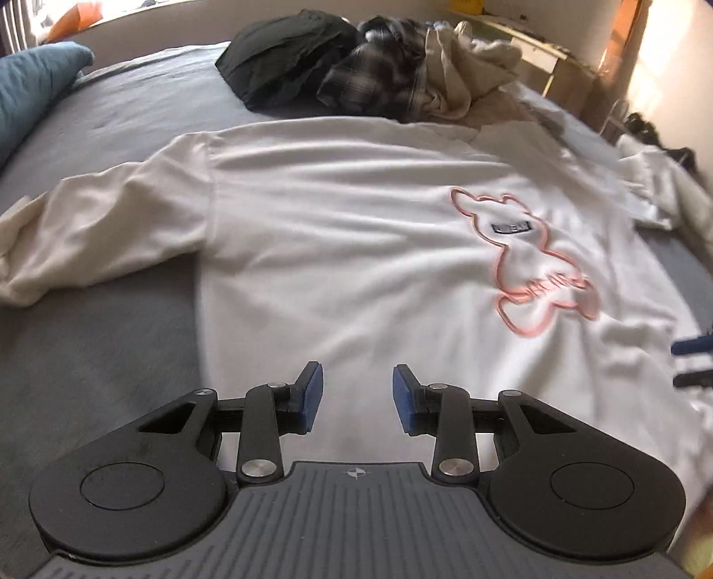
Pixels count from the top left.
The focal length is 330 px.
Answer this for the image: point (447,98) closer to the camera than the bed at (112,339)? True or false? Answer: false
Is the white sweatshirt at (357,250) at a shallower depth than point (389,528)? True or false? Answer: false
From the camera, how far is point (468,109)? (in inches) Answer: 15 inches
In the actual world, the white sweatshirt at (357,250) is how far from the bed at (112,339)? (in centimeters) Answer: 19 centimeters
